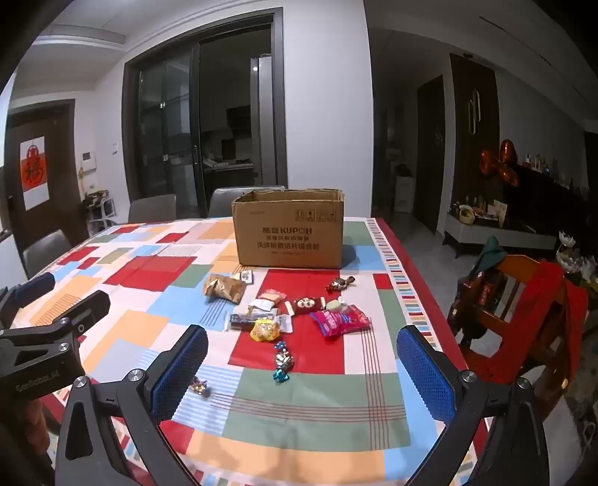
- How much distance separates the camera from the patterned tablecloth at (149, 269) (centimetres)? A rough figure will do. Write numbers in words.
- Fifty-three centimetres.
- The open cardboard box at (287, 232) is how far from the camera (centimetres)? A rough figure will do. Write numbers in words.
- Forty-eight centimetres.
- What's the camera depth reading for the gold packet at (224, 288) (centimetres)? A rough figure will do. Write numbers in words.
- Forty centimetres.
- Compute the norm of the vector from the yellow packet at (265, 329) to the red packet at (308, 305). (in centimetres) A rough figure will do. Write numbers in words.
- Nine centimetres.
- Find the distance between the blue-and-silver candy at (282, 362) and the camera. (in centimetres) A rough figure will do. Write numbers in words.
- Twenty-seven centimetres.
- From the camera, how far is the pink packet at (338, 321) (centimetres)? A rough figure will do. Write numbers in words.
- Thirty-three centimetres.
